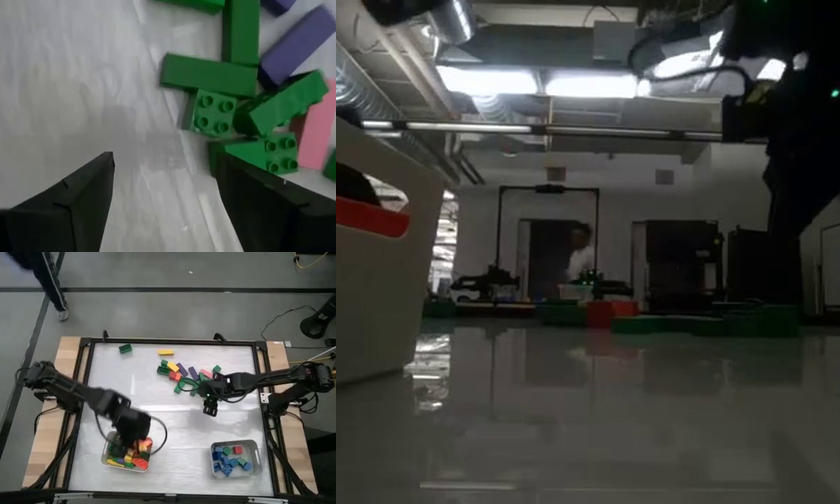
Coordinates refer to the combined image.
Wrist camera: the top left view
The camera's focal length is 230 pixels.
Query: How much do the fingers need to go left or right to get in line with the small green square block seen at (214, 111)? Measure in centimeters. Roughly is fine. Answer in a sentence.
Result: The TCP must translate sideways to align with the small green square block seen at (214, 111), by 4 centimeters right.
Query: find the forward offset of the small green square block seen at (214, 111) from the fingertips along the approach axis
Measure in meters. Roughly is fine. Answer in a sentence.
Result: Only counting the approach direction, the small green square block seen at (214, 111) is forward of the fingertip plane by 0.07 meters.
